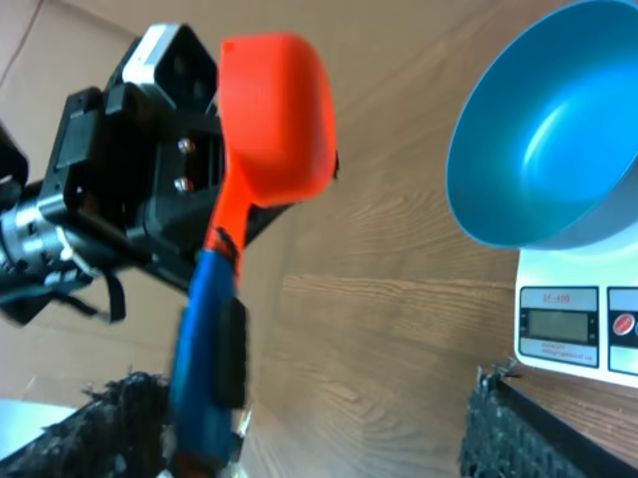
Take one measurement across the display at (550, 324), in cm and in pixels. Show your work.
Actual size ~ 4.3 cm
Edges: (530, 323), (587, 327)
Apparent size = sqrt((587 - 530)**2 + (327 - 323)**2) = 57 px
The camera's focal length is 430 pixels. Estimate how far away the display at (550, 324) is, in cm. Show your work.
Depth = focal length * actual size / apparent size = 430 * 4.3 / 57 = 32.4 cm
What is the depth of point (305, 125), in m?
0.14
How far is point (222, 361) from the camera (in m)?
0.09
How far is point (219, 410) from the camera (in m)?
0.09
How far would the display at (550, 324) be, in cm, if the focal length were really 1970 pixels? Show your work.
Depth = focal length * actual size / apparent size = 1970 * 4.3 / 57 = 148.6 cm
